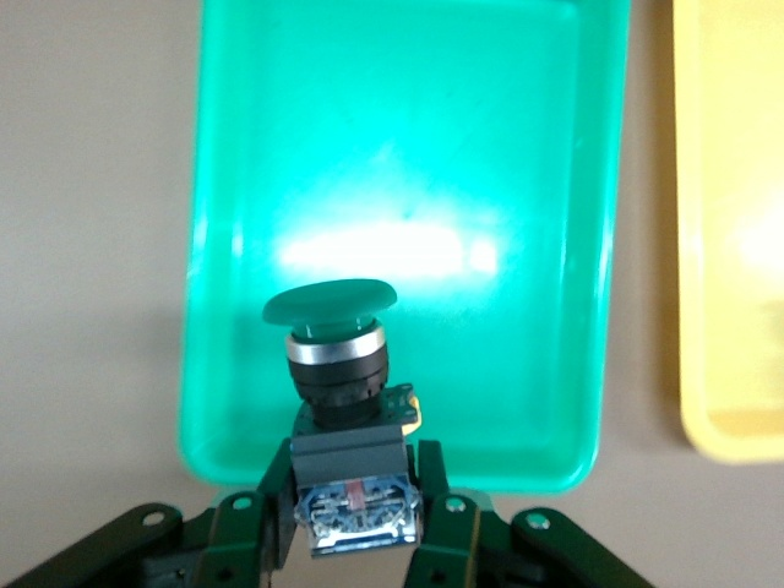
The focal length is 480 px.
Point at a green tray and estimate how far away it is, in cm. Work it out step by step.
Position in the image: (423, 146)
Edge pixels: (192, 230), (611, 251)
Size in pixels = √((611 − 192)² + (251 − 230)²) = 420 px
Actual size ≈ 25.1 cm
Depth = focal length × actual size / size in pixels = 480 × 25.1 / 420 = 28.7 cm
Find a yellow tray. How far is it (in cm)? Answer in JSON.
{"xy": [728, 39], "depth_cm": 31.7}
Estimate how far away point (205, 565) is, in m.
0.09
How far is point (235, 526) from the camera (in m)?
0.11
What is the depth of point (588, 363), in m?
0.30
